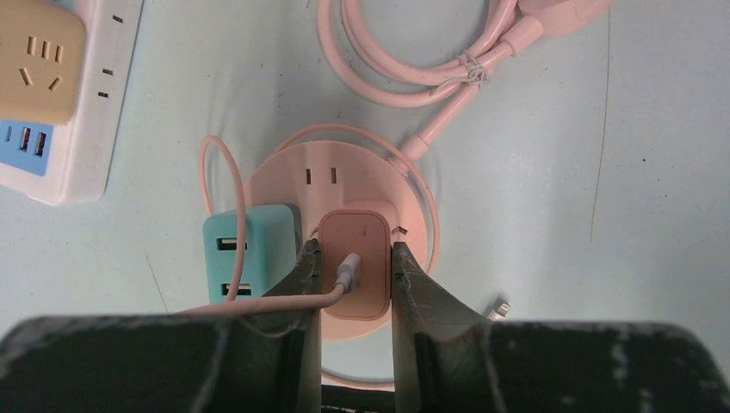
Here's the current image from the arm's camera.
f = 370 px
(1) I need the actual distance from pixel column 106, row 69 to pixel column 45, row 220, not the on-screen one. Use metres. Roughly is fine.
Solution: 0.12 m
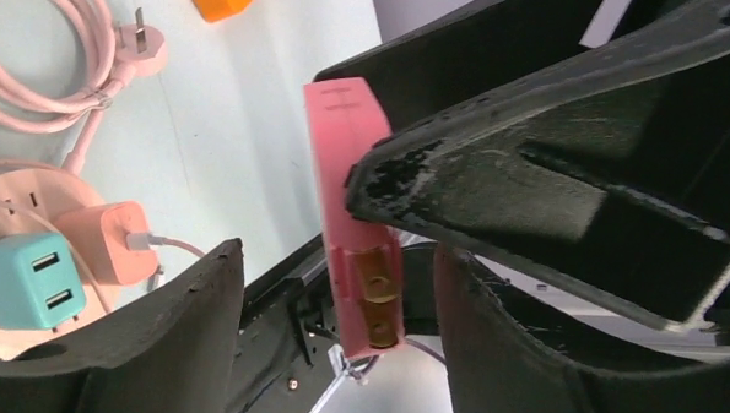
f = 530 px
(2) I need the actual distance from pixel column 12, row 14 to pixel column 139, row 371, not the on-screen one. Use metres. Roughly is fine.
Solution: 0.31 m
